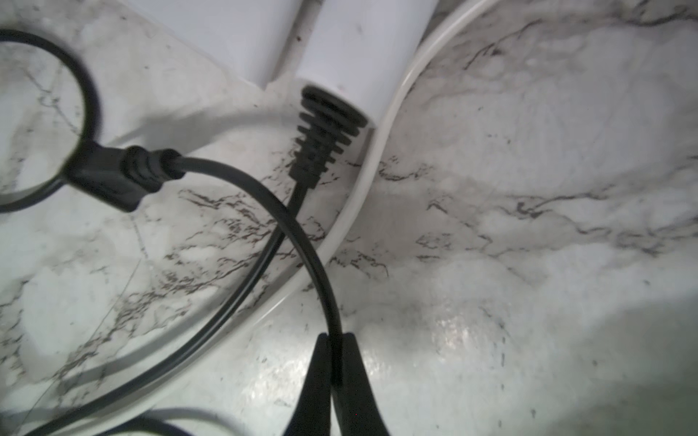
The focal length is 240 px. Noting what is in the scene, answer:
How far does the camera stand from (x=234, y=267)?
0.374 feet

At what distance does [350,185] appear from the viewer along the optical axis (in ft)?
0.336

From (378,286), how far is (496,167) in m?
0.064

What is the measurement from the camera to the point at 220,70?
10.9 cm

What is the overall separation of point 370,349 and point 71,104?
0.598ft

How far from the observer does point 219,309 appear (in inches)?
4.59

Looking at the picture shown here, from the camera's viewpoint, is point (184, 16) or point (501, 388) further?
point (501, 388)

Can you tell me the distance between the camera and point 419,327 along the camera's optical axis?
0.333 feet

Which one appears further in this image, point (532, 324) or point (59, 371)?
point (59, 371)

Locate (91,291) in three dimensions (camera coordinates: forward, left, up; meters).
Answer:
(0.127, 0.130, -0.039)

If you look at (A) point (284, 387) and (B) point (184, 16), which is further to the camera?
(A) point (284, 387)

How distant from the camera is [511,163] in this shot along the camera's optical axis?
9.3 cm

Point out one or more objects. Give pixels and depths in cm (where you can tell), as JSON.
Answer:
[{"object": "black cord", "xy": [326, 287]}, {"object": "marble table", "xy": [528, 189], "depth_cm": 9.3}]

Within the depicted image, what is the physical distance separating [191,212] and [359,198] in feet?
0.265

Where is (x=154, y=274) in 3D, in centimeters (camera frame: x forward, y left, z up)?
(12.1, 9.2, -2.9)

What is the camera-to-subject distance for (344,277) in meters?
0.105

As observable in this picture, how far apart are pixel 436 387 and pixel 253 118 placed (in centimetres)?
13.3

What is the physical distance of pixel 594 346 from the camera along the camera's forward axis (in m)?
0.093
